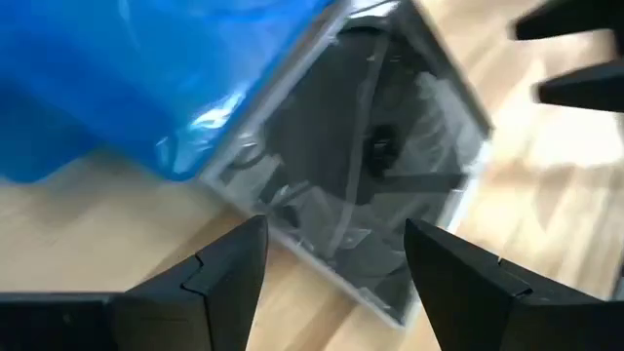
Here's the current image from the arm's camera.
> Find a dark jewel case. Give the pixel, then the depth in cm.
column 374, row 185, 16 centimetres
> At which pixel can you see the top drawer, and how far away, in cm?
Not in this picture.
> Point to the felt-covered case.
Can't see any felt-covered case.
